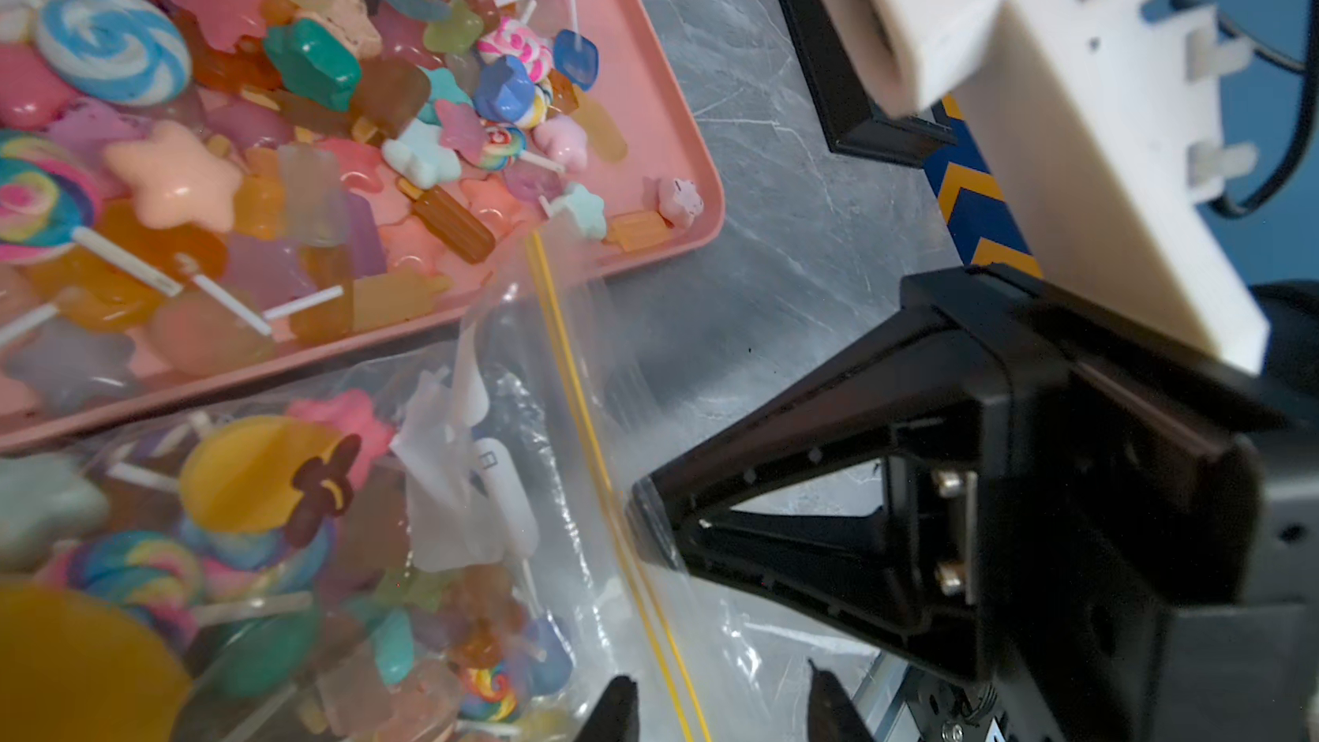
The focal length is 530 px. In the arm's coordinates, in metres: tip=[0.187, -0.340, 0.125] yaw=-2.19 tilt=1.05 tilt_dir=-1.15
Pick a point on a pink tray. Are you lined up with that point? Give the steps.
Pink tray: at (640, 95)
Spot straight below the gripper: (549, 675)
Offset right in the image ~ 0.028 m
Offset up in the image ~ 0.248 m
Image right, in the arm's axes = (cos(yaw), sin(yaw)) = (cos(-2.19), sin(-2.19)) = (-0.580, -0.814)
Image up, in the arm's axes = (-sin(yaw), cos(yaw)) = (0.814, -0.580)
Move = offset right * image right + offset up * image up = 0.028 * (-0.580, -0.814) + 0.248 * (0.814, -0.580) = (0.186, -0.167) m
Goal = tip + move = (0.187, -0.340) + (0.186, -0.167) = (0.373, -0.507) m
Distance to move = sqrt(0.186**2 + (-0.167)**2) = 0.250 m
Lined up (within 0.02 m)? 0.250 >= 0.02, so no
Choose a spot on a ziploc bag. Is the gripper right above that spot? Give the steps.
Ziploc bag: at (329, 614)
Spot straight below the gripper: (549, 675)
Offset right in the image ~ -0.054 m
Offset up in the image ~ 0.013 m
Image right, in the arm's axes = (cos(yaw), sin(yaw)) = (cos(-2.19), sin(-2.19)) = (-0.580, -0.814)
Image up, in the arm's axes = (-sin(yaw), cos(yaw)) = (0.814, -0.580)
Move = offset right * image right + offset up * image up = -0.054 * (-0.580, -0.814) + 0.013 * (0.814, -0.580) = (0.042, 0.036) m
Goal = tip + move = (0.187, -0.340) + (0.042, 0.036) = (0.229, -0.304) m
Distance to move = sqrt(0.042**2 + 0.036**2) = 0.055 m
Lined up (within 0.02 m)? 0.055 >= 0.02, so no
